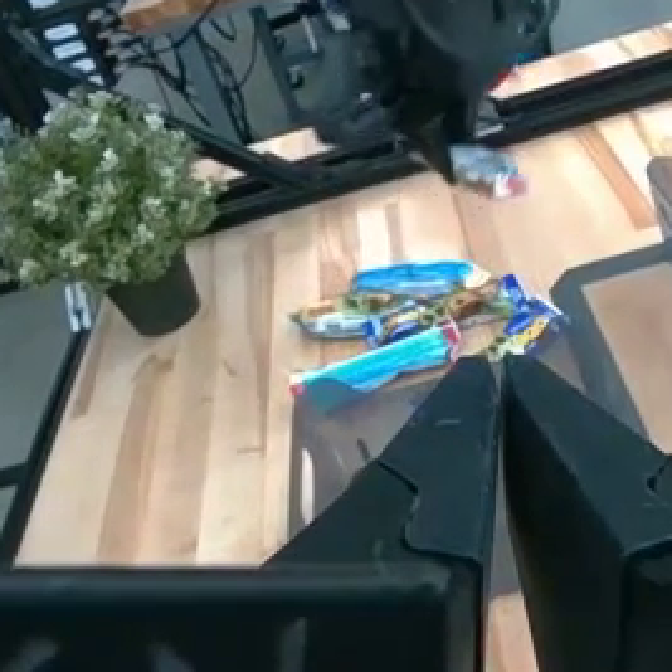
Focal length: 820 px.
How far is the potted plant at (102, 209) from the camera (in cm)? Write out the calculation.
Real size ~ 15.5 cm
Edges: (76, 279), (142, 105)
Apparent size = sqrt((142 - 76)**2 + (279 - 105)**2) = 186 px
Depth = focal length * real size / apparent size = 820 * 15.5 / 186 = 68.3 cm
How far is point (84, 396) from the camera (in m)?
0.708
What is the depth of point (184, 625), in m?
0.034
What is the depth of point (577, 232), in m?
0.720
